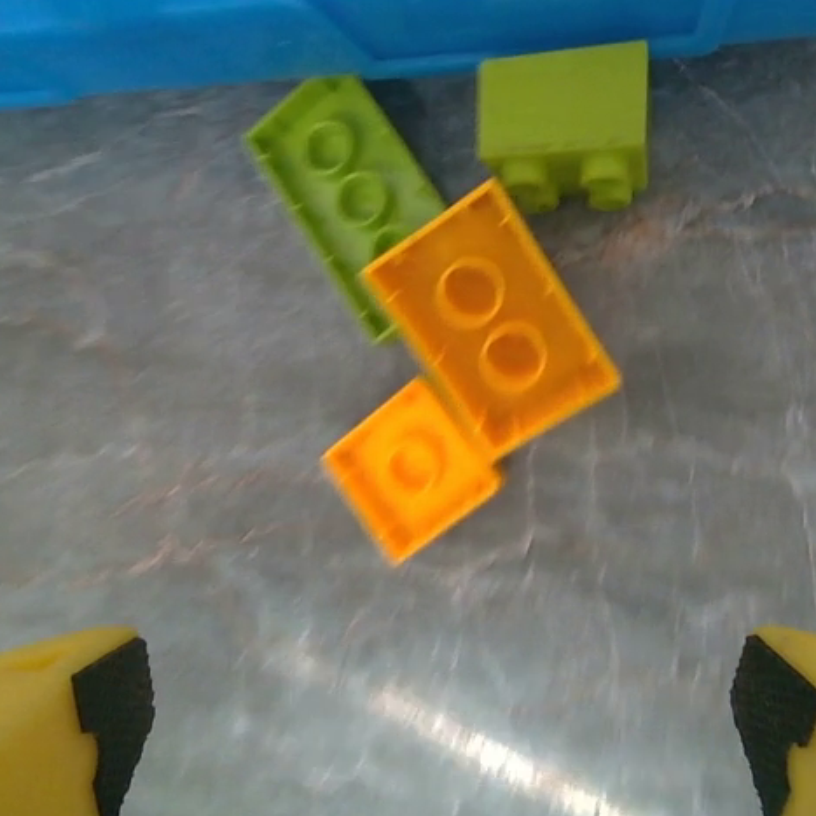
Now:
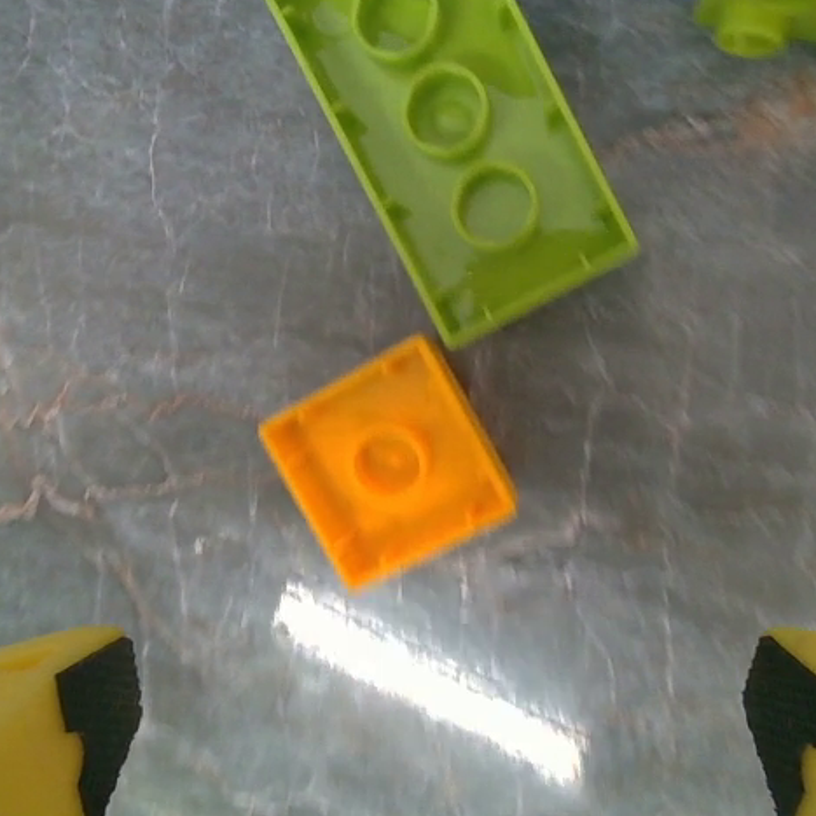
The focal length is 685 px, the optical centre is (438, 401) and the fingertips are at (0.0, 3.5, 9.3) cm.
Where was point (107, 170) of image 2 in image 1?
[204, 326]
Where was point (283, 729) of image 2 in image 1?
[338, 716]
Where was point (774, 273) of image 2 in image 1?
[641, 346]
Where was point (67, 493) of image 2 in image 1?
[184, 547]
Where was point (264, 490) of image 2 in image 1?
[315, 530]
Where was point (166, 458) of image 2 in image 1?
[249, 516]
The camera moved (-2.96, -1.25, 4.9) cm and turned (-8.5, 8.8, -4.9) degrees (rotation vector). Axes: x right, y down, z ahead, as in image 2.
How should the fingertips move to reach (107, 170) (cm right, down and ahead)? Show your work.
In image 1: (204, 326)
Lens distortion: small
Corrected for the turn = (204, 326) rotated by (8.5, -8.8, 4.9) degrees = (82, 185)
Parallax in x = 82 - 107 = -25 px
Pixels from centre = 82 - 438 = -356 px
Depth = (focal length * move right - pixels from centre * move ahead) / parallax = (685 * (-2.96) - (-356) * 4.9) / (-25) = (-2027.6 - (-1744.4)) / (-25) = -283.2 / (-25) = 11.3 cm
Right of the camera = (x - centre x) * depth / focal length = (107 - 438) * 11.3 / 685 = -5.5 cm
Down from the camera = (y - centre y) * depth / focal length = (170 - 401) * 11.3 / 685 = -3.8 cm
From the fingertips = (right, down, depth) - fingertips = (-5.5, -3.8, 11.3) - (0.0, 3.5, 9.3) = (-5.5, -7.3, 2.0) cm
Between the fingers? no
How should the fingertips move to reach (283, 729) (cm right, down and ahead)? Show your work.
In image 1: (338, 716)
Lens distortion: small
Corrected for the turn = (338, 716) rotated by (8.5, -8.8, 4.9) degrees = (214, 595)
Parallax in y = 595 - 729 = -134 px
Pixels from centre = 595 - 401 = 194 px
Depth = (focal length * move down - pixels from centre * move ahead) / parallax = (685 * (-1.25) - 194 * 4.9) / (-134) = (-856.25 - 950.6) / (-134) = -1806.85 / (-134) = 13.5 cm
Right of the camera = (x - centre x) * depth / focal length = (283 - 438) * 13.5 / 685 = -3.1 cm
Down from the camera = (y - centre y) * depth / focal length = (729 - 401) * 13.5 / 685 = 6.5 cm
From the fingertips = (right, down, depth) - fingertips = (-3.1, 6.5, 13.5) - (0.0, 3.5, 9.3) = (-3.1, 3.0, 4.2) cm
Between the fingers? no
